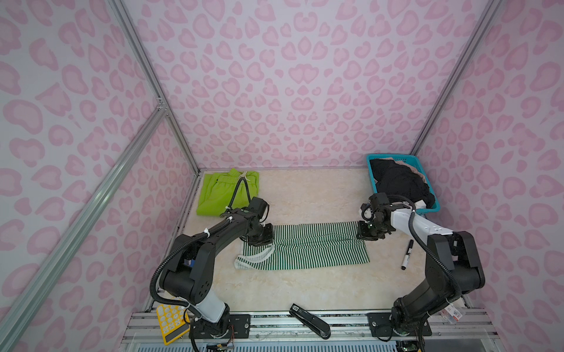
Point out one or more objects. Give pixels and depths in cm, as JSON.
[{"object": "black garment in basket", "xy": [419, 191], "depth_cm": 99.3}, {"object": "black stapler", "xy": [318, 326], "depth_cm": 69.8}, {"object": "aluminium base rail", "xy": [475, 332], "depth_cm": 73.5}, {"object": "teal plastic laundry basket", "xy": [413, 161], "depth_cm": 113.2}, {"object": "pink garment in basket", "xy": [400, 162], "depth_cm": 114.6}]
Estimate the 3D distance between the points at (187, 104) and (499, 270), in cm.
134.1
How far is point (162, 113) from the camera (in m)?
0.90
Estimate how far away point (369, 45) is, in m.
0.82
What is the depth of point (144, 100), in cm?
86.0
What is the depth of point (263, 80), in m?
0.91
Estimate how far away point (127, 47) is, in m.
0.76
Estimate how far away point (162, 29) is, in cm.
76.5
